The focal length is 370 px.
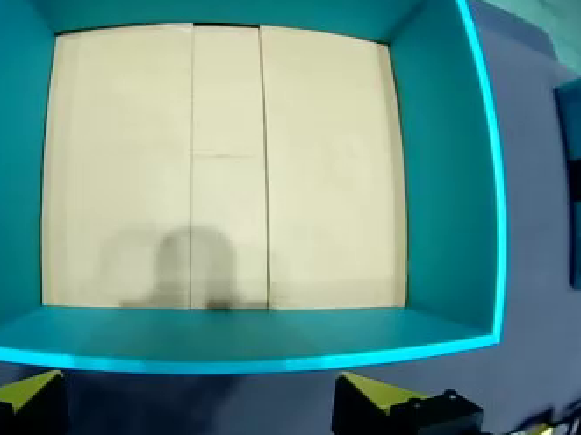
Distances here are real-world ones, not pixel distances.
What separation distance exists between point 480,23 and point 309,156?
0.350 metres

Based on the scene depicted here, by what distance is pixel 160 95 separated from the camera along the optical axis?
0.316m

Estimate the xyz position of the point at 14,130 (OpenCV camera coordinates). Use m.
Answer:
(-0.214, -0.076, 0.231)

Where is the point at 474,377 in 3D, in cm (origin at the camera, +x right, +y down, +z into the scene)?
(23.8, 18.8, 38.9)

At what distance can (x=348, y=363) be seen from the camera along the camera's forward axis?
7.97 inches

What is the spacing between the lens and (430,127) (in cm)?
31.7

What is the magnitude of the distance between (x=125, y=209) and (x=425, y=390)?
370 millimetres

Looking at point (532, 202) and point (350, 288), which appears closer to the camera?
point (350, 288)

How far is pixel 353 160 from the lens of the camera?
353 mm

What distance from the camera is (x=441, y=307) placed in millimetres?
298

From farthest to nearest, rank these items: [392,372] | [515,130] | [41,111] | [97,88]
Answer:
[515,130], [392,372], [97,88], [41,111]

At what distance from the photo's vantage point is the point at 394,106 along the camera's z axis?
369 mm

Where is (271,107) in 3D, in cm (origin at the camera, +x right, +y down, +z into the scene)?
(-1.6, -10.3, 33.8)

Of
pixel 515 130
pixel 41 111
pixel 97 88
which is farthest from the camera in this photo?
pixel 515 130

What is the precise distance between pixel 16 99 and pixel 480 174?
0.364m

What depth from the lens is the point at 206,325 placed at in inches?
10.30

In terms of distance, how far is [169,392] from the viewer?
30.9cm

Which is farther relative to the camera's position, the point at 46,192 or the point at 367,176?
the point at 367,176

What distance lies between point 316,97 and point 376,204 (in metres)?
0.117

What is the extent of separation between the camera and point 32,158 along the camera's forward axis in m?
0.266

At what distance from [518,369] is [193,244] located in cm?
45.2

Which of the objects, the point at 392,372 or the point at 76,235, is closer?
the point at 76,235

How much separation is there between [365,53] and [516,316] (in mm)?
366
